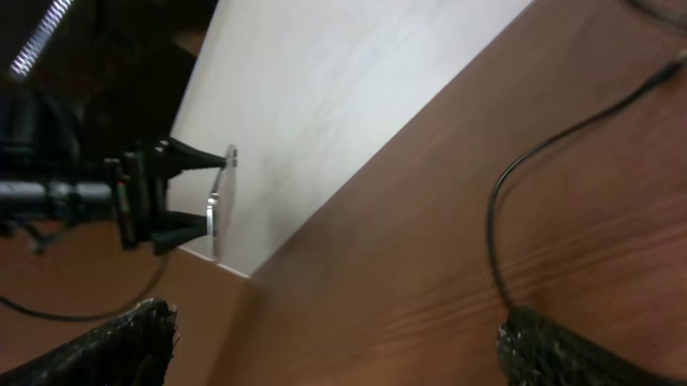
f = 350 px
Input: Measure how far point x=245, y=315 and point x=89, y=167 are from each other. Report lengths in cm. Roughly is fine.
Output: 69 centimetres.
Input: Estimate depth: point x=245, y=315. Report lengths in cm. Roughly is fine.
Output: 93 centimetres.
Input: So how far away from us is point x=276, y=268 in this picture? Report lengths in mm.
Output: 907 millimetres.
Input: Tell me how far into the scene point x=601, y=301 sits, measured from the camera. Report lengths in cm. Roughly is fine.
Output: 21 centimetres.
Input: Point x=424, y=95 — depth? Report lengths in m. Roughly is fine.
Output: 0.61 metres.
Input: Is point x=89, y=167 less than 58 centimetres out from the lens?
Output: Yes.
